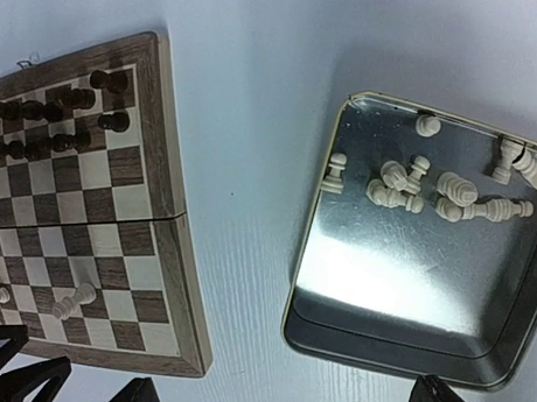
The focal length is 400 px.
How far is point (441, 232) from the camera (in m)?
0.289
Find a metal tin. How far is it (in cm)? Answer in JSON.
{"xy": [403, 294], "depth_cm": 30.2}
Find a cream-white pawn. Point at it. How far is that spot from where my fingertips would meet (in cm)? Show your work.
Where the fingertips would meet: at (284, 400), depth ≈ 9.3 cm
Cream-white pawn: at (335, 187), depth ≈ 28.2 cm
Forward = object depth - fingertip depth = 28.2 - 9.3 = 18.9 cm
Right of the fingertips ≈ 3.5 cm
Down from the fingertips ≈ -5.8 cm
Distance = sqrt(forward^2 + right^2 + down^2) = sqrt(18.9^2 + 3.5^2 + (-5.8)^2) = 20.1 cm
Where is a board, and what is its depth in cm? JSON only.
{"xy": [93, 213], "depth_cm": 30.5}
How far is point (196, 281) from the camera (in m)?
0.323
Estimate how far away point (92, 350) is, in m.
0.332
